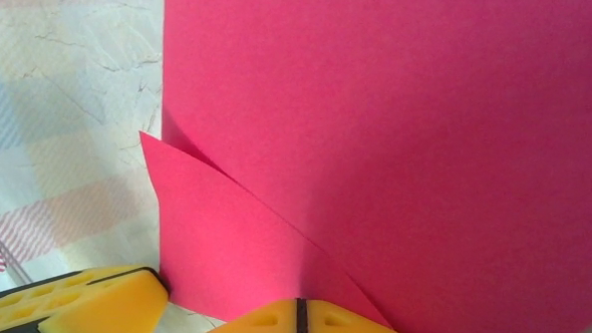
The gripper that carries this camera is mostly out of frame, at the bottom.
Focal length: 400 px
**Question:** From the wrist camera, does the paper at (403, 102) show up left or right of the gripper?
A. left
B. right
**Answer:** B.

